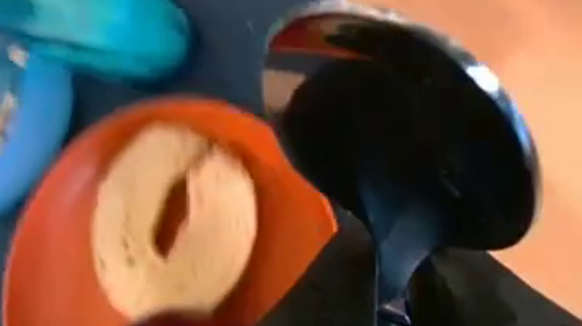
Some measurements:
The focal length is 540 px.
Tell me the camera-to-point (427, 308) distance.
Approximately 0.079 meters
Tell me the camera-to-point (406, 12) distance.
Approximately 0.310 meters
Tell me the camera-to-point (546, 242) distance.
Approximately 0.261 meters
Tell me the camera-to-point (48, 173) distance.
Approximately 0.326 meters
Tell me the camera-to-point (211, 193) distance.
Approximately 0.295 meters
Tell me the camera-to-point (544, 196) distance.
Approximately 0.265 meters
